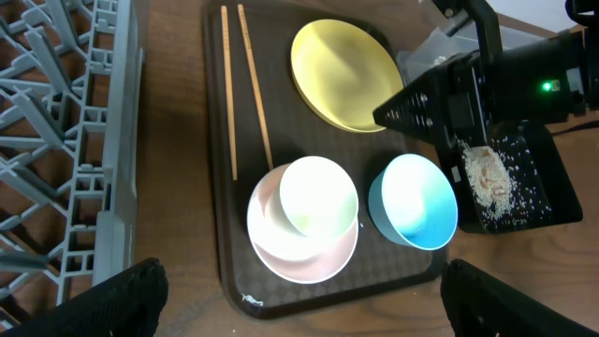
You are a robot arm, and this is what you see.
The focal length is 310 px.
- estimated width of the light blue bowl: 12.0 cm.
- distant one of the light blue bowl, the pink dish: The light blue bowl.
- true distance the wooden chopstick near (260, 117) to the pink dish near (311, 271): 18.6 cm.
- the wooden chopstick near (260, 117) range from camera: 36.8 cm.
